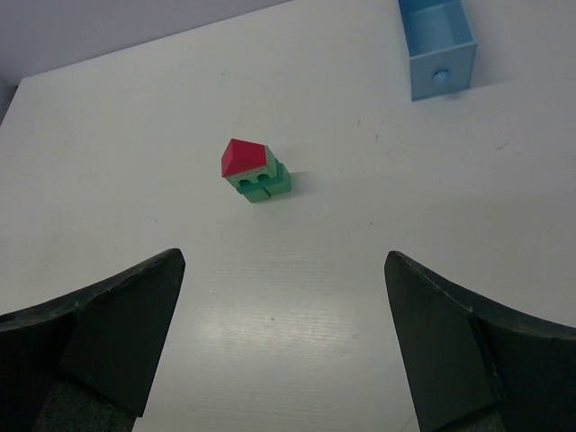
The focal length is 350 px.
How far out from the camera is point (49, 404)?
0.237 ft

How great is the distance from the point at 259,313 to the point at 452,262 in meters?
0.227

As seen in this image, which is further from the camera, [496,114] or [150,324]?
[496,114]

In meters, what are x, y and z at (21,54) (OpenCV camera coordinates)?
(-0.604, -0.349, 0.768)

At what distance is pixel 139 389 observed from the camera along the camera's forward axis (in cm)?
11.1

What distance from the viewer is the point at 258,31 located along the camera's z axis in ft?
2.055

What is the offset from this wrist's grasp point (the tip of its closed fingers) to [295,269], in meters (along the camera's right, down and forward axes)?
(0.005, 0.049, 0.282)

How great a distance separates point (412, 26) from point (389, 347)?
1.444 feet

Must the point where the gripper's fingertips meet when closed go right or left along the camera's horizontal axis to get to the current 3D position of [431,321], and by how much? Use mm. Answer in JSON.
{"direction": "right", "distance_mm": 44}

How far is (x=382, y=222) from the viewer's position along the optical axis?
419 millimetres

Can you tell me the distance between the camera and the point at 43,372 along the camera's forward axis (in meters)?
0.069

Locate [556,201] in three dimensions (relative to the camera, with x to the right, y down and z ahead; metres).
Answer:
(0.274, -0.013, 0.367)

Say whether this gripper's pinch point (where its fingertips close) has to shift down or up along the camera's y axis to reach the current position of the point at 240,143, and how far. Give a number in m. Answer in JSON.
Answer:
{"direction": "up", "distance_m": 0.100}

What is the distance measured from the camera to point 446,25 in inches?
19.20

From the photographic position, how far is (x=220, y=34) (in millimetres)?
657

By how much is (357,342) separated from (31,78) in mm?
938

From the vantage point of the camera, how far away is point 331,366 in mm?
375

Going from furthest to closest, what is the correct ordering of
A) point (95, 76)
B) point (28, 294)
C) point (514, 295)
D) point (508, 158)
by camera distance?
point (95, 76) → point (28, 294) → point (508, 158) → point (514, 295)

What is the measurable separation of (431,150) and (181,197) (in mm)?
358

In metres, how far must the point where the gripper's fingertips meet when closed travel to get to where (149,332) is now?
0.057

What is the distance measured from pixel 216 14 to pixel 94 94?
29.9 cm

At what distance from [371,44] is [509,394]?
1.827 feet

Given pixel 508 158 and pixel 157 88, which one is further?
pixel 157 88

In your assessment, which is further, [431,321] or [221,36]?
[221,36]

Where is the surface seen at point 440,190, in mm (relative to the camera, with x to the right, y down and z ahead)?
(169, -27, 412)

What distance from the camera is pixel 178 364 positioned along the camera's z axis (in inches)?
16.99

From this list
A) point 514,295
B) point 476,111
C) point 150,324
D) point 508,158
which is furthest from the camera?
point 476,111
